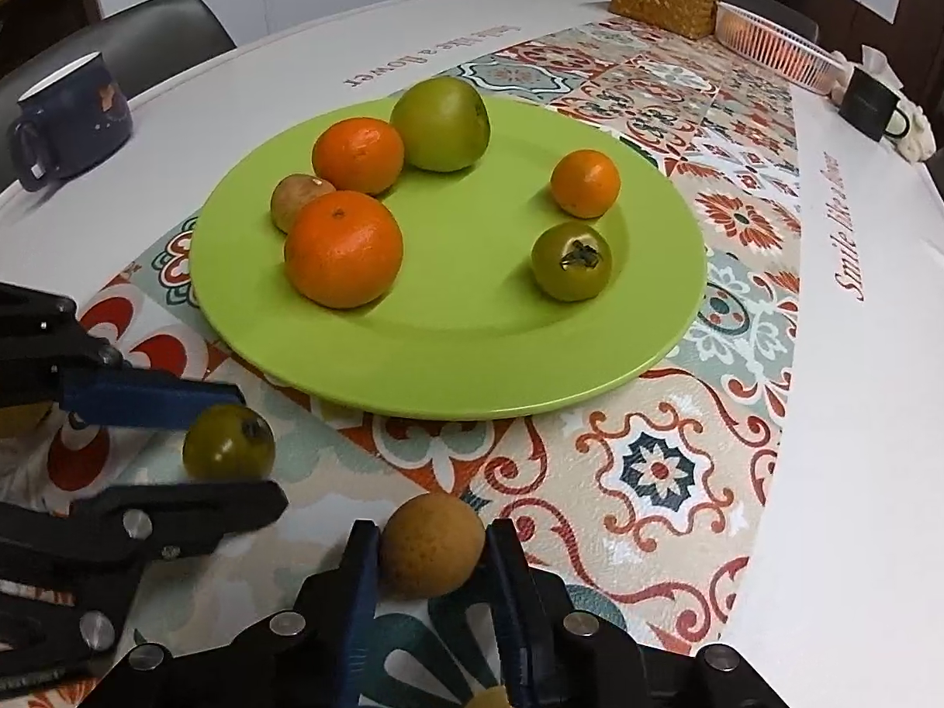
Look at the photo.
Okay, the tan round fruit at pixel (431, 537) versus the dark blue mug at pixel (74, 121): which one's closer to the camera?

tan round fruit

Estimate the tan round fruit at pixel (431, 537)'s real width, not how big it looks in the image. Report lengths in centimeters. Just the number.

2.4

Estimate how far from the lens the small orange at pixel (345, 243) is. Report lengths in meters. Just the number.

0.143

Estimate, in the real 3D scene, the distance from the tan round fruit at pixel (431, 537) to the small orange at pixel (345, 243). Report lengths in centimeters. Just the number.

9.3

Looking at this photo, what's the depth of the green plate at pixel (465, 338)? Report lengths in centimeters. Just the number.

15.6

